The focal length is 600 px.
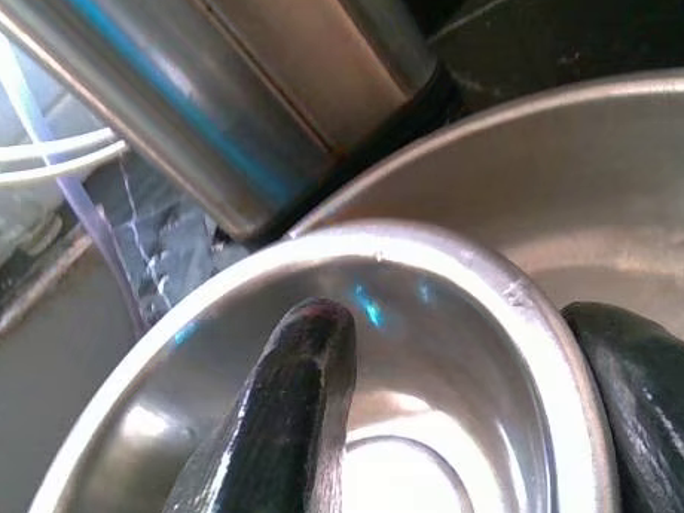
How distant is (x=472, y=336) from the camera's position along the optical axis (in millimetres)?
100

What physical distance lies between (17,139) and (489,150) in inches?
13.64

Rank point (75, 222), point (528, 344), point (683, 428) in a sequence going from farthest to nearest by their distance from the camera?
1. point (75, 222)
2. point (528, 344)
3. point (683, 428)

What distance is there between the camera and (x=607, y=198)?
13.6 cm

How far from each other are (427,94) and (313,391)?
0.582 feet

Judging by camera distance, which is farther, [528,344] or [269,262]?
[269,262]

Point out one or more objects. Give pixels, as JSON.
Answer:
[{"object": "smaller bowl", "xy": [360, 488]}]

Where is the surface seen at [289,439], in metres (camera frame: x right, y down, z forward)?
(-0.006, 0.020, 0.064)

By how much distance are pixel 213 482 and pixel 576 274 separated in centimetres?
10.9

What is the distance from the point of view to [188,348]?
0.139 m

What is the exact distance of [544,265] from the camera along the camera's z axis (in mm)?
148

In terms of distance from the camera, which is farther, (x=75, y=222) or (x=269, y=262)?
(x=75, y=222)

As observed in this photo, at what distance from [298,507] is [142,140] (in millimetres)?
183

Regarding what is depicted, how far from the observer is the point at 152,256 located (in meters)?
0.291

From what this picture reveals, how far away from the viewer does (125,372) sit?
5.49 inches

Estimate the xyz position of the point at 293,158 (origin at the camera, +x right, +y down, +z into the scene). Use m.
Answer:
(-0.017, -0.036, 0.221)

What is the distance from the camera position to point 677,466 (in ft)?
0.189

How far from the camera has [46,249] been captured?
39.8 cm
